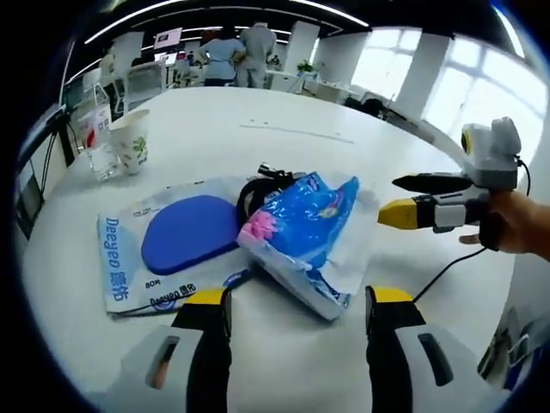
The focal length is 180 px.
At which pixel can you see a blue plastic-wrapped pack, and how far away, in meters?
[309,228], 0.146 meters

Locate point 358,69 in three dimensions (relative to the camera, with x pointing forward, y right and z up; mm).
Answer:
(3028, 1506, 3286)

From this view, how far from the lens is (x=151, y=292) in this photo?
10.1 centimetres

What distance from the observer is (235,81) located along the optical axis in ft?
6.187

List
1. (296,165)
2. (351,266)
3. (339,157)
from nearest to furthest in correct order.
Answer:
(351,266)
(296,165)
(339,157)

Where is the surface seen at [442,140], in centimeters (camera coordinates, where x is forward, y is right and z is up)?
(165.9, 195.9, 94.5)

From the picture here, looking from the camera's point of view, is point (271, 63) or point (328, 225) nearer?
point (328, 225)

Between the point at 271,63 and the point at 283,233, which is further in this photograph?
the point at 271,63

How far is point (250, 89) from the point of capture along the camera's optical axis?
0.705 metres

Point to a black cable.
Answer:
(258,188)

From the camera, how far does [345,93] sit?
2.510 meters

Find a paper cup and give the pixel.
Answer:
(131,140)

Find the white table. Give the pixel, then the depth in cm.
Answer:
[344,129], 51.1 cm

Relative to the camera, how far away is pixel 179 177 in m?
0.208

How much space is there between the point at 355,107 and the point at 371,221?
2631mm

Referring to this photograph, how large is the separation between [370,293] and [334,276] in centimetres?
2.8

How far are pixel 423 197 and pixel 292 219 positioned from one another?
12.2cm

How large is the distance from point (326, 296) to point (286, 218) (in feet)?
0.225

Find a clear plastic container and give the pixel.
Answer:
(99, 146)

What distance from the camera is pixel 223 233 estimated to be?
6.14 inches

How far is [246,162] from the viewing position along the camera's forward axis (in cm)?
26.3

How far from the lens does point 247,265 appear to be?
0.475 feet
